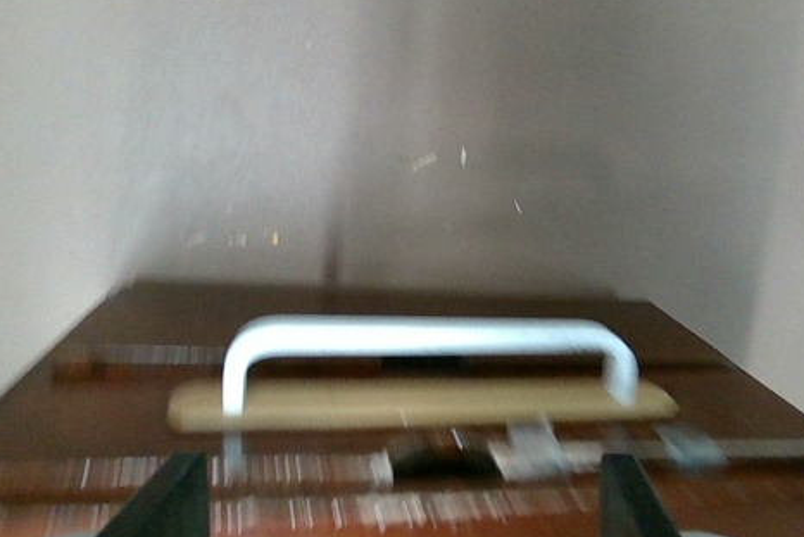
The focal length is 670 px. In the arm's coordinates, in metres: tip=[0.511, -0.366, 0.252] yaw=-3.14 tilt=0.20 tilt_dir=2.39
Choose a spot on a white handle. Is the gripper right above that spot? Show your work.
White handle: pixel (313, 335)
Going straight down, the gripper lands at: (382, 326)
Error right in the image: about -0.026 m
Error up in the image: about -0.002 m
Image right, in the arm's axes = (cos(yaw), sin(yaw)) = (cos(-3.14), sin(-3.14)) = (-1.000, -0.002)
Image up, in the arm's axes = (-sin(yaw), cos(yaw)) = (0.002, -1.000)
Move = error right * image right + error up * image up = -0.026 * (-1.000, -0.002) + (-0.002) * (0.002, -1.000) = (0.026, 0.002) m
Target = tip + move = (0.511, -0.366) + (0.026, 0.002) = (0.537, -0.364) m
Length of the move = sqrt(0.026^2 + 0.002^2) = 0.026 m
Lined up (within 0.02 m)? 0.026 >= 0.02, so no
